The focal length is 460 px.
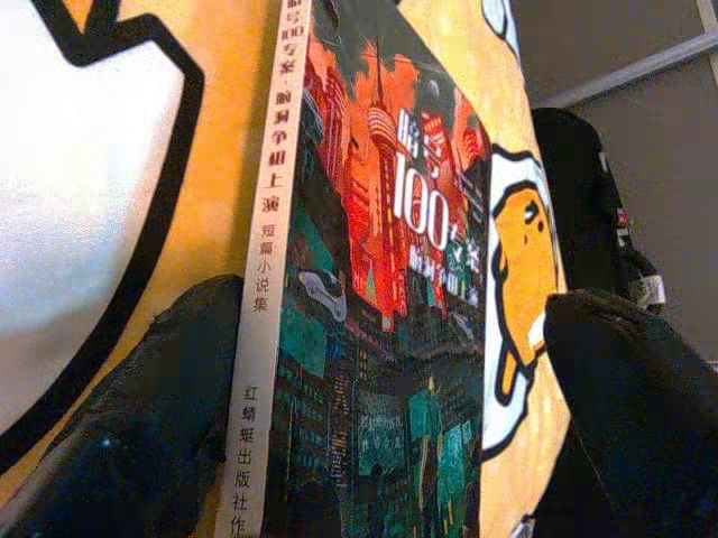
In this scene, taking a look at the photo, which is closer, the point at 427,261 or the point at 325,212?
the point at 325,212

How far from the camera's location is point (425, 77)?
0.19 m

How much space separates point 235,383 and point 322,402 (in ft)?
0.08

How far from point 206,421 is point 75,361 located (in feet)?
0.10

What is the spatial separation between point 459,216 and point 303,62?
0.11 meters

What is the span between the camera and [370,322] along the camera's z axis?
135 millimetres

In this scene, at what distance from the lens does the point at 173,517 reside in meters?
0.07

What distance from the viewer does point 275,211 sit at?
0.345 ft

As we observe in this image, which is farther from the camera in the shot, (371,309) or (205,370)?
(371,309)

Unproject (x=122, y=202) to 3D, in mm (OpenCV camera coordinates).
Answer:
(-51, -14, 95)

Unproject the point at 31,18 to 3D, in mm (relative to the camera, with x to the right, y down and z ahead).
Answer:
(-62, -47, 85)

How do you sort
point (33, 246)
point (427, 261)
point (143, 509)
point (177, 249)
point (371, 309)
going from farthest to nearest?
point (427, 261)
point (371, 309)
point (177, 249)
point (33, 246)
point (143, 509)

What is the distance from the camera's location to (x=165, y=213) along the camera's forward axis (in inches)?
4.09

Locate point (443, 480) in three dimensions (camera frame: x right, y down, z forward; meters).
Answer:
(0.029, 0.078, 0.169)

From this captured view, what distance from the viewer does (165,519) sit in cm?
6.5

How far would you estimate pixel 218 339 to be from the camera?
0.278ft

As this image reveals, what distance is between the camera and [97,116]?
0.304 ft

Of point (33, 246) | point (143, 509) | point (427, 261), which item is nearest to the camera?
point (143, 509)

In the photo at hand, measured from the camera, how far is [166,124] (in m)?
0.10

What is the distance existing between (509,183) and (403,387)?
0.17 m

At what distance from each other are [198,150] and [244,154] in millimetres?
13
